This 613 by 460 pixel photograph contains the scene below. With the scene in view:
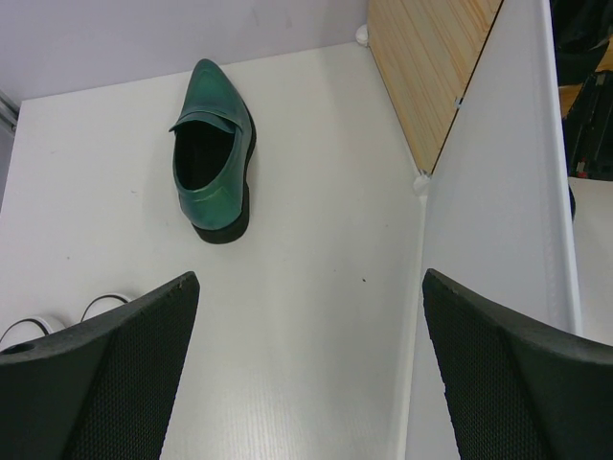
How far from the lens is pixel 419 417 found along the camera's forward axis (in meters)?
0.359

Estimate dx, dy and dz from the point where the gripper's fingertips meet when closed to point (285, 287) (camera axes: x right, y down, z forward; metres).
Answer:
(-0.031, 0.052, 0.322)

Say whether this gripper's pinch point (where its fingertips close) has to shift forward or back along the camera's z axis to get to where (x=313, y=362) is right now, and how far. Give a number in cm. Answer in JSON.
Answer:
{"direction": "forward", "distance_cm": 28.3}

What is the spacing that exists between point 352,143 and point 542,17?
0.358 m

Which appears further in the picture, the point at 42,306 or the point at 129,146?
the point at 129,146

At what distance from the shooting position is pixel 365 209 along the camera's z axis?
0.512 m

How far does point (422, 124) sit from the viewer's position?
1.567 feet

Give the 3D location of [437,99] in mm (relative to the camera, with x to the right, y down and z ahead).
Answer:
(140, -149, 420)

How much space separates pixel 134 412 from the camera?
9.6 cm

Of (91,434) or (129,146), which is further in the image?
(129,146)

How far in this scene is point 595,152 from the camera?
1.144 feet

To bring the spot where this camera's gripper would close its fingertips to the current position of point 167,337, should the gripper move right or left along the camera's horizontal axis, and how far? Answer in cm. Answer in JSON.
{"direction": "left", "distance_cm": 4.4}

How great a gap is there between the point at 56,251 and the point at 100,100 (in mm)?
271

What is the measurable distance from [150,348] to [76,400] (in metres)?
0.032

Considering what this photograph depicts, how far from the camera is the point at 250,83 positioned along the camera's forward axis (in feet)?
2.024

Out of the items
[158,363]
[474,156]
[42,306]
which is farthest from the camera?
[42,306]

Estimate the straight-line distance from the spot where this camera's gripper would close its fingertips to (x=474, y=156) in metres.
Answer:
0.217

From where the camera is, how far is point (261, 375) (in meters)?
0.429

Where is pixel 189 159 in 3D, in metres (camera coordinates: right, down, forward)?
(-0.165, -0.097, 0.502)

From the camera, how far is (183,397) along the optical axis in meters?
0.422

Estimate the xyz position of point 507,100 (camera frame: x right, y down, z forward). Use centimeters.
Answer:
(12.8, -8.7, 24.5)

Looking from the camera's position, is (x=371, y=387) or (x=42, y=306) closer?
(x=371, y=387)

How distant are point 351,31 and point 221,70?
0.753ft

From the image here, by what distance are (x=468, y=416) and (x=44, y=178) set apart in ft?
2.133

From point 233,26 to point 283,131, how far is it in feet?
0.609

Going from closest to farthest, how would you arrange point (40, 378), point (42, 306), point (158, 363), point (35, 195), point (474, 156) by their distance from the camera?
point (40, 378) → point (158, 363) → point (474, 156) → point (42, 306) → point (35, 195)

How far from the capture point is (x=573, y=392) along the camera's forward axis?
6.2 centimetres
